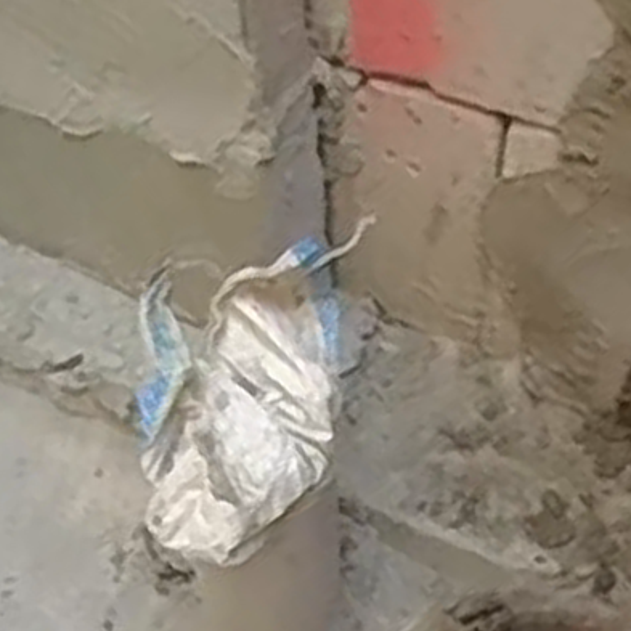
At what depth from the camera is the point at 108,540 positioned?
0.877 m

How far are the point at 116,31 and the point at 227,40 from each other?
8.3 cm

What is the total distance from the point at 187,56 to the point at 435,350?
0.288 metres

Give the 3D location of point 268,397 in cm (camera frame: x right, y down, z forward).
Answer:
(-2.5, 4.3, 67.7)

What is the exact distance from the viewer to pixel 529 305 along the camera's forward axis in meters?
0.820

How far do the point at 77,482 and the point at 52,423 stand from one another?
0.195ft

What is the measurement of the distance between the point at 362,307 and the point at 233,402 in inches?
9.74

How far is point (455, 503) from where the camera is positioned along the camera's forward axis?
835 millimetres

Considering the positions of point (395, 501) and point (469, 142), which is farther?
point (395, 501)

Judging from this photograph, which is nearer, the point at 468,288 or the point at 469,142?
the point at 469,142

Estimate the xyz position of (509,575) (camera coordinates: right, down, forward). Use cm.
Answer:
(12.4, 16.5, 80.8)

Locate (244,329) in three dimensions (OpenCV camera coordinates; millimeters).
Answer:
(-38, 8, 690)

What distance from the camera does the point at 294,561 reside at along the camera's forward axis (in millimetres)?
716

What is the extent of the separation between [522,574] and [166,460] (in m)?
0.267

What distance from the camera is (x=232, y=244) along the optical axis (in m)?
0.791

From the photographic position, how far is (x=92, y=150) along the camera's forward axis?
0.815 m

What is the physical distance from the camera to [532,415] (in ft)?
2.848

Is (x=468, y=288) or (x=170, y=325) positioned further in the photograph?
(x=468, y=288)

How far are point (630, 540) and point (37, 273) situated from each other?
1.496ft

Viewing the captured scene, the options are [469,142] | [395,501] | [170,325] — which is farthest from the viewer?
[395,501]

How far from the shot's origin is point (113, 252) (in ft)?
2.928

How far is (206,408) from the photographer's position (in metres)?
0.665

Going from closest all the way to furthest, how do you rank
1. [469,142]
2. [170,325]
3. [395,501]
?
[170,325]
[469,142]
[395,501]
